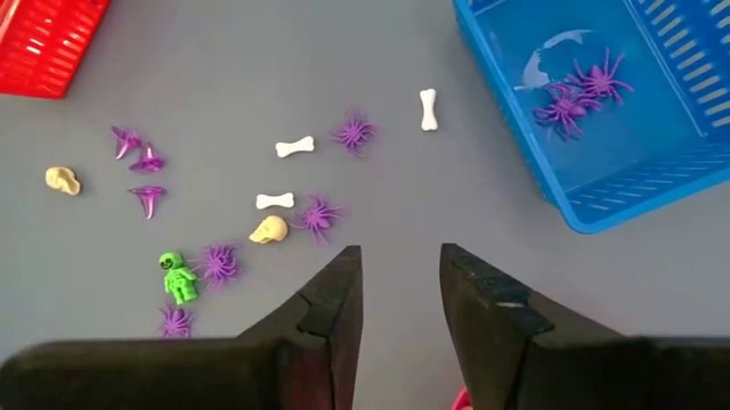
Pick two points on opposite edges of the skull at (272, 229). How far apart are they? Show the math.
True size ≈ 2.1 cm
Endpoints: (259, 243), (283, 219)
Size in pixels = √((283 - 259)² + (243 - 219)²) = 34 px
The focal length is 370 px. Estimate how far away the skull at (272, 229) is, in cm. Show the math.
Distance from the camera = focal length × true size / size in pixels = 370 × 2.1 / 34 = 22.9 cm
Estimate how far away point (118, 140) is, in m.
0.26
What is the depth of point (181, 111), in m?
0.26
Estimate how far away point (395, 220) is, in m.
0.23
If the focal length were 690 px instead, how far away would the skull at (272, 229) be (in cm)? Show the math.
Distance from the camera = focal length × true size / size in pixels = 690 × 2.1 / 34 = 42.6 cm
